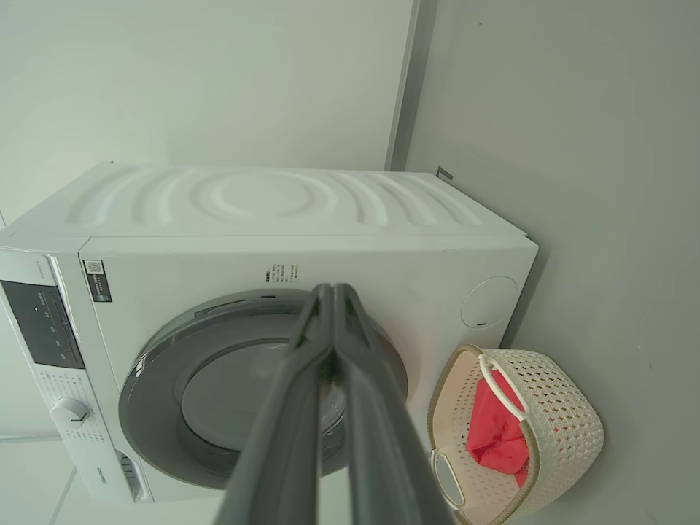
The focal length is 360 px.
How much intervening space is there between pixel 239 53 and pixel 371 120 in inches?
13.43

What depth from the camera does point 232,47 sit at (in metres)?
0.75

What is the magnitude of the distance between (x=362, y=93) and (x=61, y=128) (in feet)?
2.26

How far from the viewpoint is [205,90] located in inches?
30.24

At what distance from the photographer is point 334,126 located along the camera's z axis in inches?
34.61

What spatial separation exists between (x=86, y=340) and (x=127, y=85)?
61.1 centimetres

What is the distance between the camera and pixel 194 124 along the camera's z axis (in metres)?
0.79

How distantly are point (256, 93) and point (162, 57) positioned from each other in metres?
0.20

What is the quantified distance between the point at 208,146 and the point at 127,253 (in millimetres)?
557

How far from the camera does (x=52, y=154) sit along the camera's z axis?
0.74 meters

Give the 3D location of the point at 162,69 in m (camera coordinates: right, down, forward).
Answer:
(-0.403, -0.414, 0.725)

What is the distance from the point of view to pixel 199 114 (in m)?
0.79

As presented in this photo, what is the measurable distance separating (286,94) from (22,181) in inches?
25.48

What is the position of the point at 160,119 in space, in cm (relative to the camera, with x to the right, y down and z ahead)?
(-42.8, -32.3, 76.4)

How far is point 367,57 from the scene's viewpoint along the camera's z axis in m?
0.82

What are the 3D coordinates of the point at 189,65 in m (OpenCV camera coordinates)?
(-0.348, -0.427, 0.737)

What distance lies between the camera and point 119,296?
363mm

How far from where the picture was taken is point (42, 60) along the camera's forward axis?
0.66 meters
